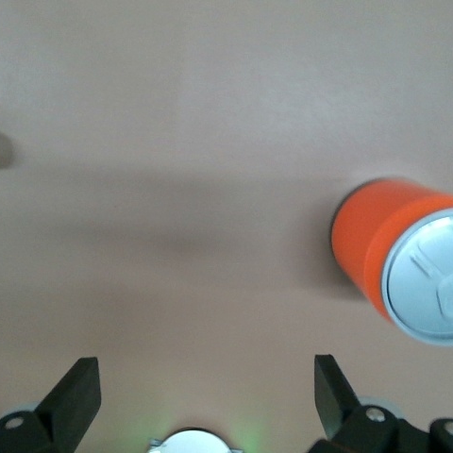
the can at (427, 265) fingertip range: 33.9 centimetres
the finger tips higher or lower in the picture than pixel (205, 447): higher
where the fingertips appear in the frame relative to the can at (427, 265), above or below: below
